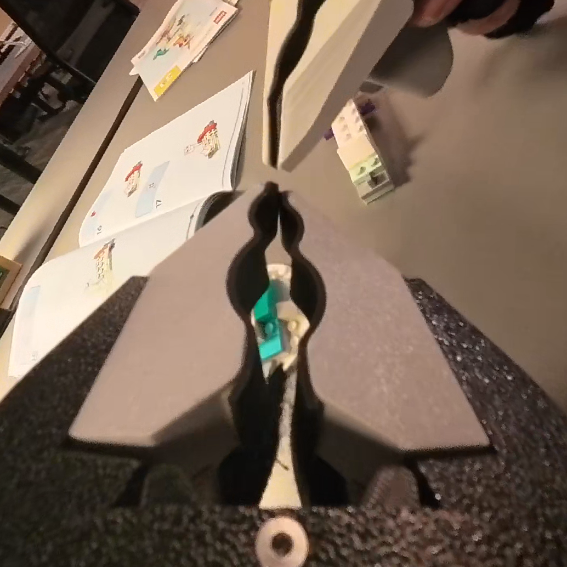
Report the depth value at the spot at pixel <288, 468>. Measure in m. around 0.181 m
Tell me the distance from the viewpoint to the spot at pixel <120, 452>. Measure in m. around 0.066 m
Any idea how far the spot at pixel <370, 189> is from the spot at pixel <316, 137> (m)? around 0.070 m
